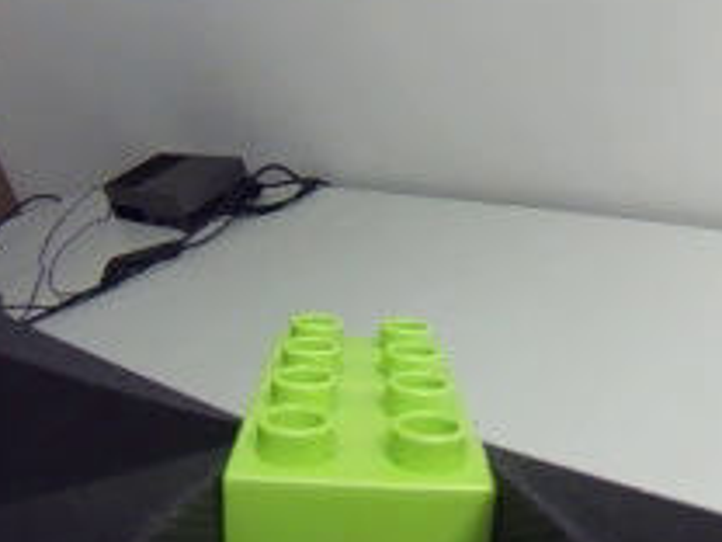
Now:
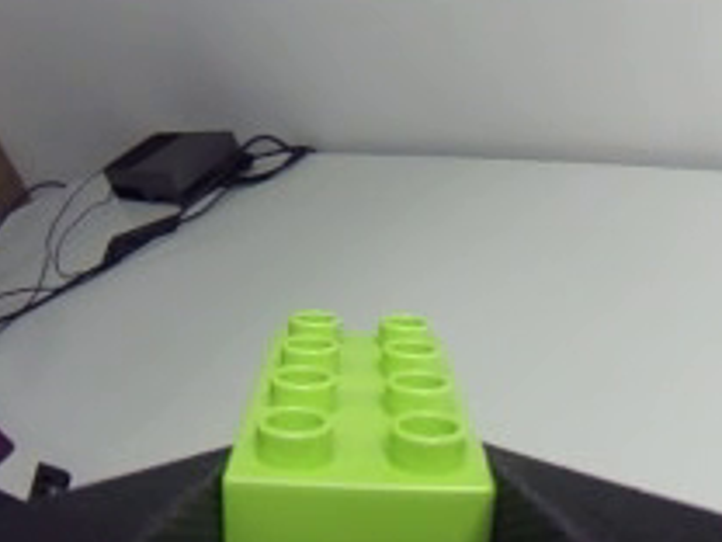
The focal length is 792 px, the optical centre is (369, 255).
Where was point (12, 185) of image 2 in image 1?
[4, 195]
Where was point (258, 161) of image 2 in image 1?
[268, 191]
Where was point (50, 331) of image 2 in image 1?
hidden
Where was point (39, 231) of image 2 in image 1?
[33, 245]
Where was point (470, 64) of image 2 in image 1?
[500, 105]
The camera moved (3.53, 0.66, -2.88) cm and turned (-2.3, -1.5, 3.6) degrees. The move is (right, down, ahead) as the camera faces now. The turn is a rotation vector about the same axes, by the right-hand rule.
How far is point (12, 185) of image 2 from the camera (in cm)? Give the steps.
Match in image 1: (4, 195)
Lens distortion: too large to triangulate
Depth: about 220.5 cm
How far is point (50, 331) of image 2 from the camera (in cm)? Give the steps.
Match in image 1: hidden, so can't triangulate
Depth: about 87.8 cm
